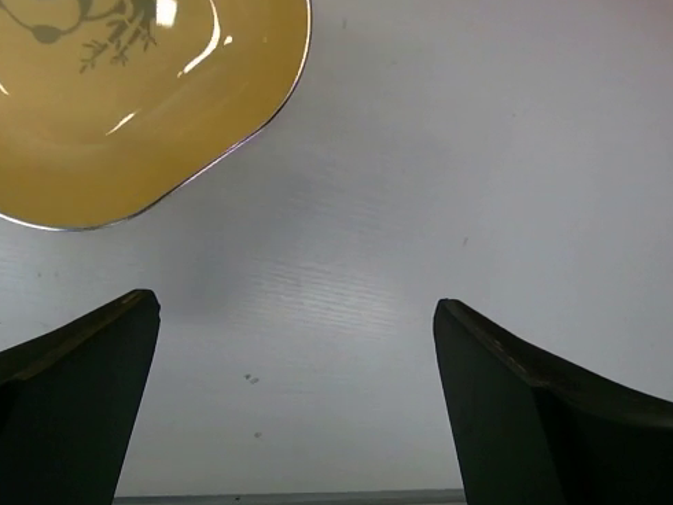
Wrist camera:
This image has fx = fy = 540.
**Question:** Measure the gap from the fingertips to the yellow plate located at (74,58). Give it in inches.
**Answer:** 5.3 inches

